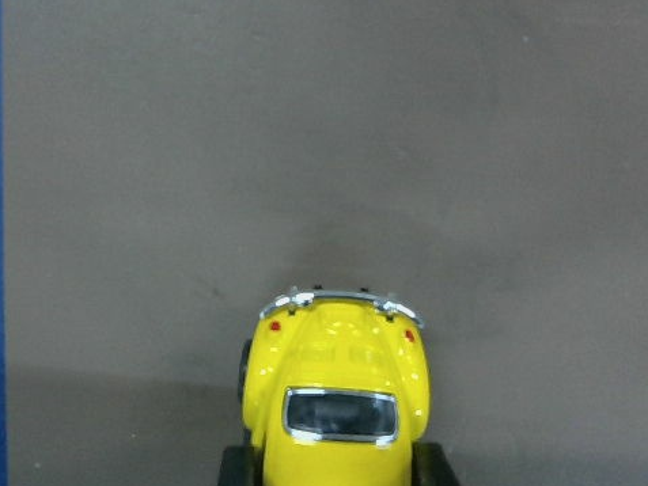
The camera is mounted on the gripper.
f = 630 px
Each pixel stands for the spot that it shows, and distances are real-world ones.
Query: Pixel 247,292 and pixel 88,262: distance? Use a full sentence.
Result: From pixel 247,292 to pixel 88,262 it is 46 mm.
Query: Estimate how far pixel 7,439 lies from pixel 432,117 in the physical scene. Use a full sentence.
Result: Pixel 7,439 lies at a distance from pixel 432,117 of about 156 mm.
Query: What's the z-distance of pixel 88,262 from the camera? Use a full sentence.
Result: Pixel 88,262 has a depth from the camera of 174 mm.
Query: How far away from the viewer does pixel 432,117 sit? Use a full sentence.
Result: The picture puts pixel 432,117 at a depth of 168 mm.
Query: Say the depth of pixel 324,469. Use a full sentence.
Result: Pixel 324,469 sits 137 mm from the camera.
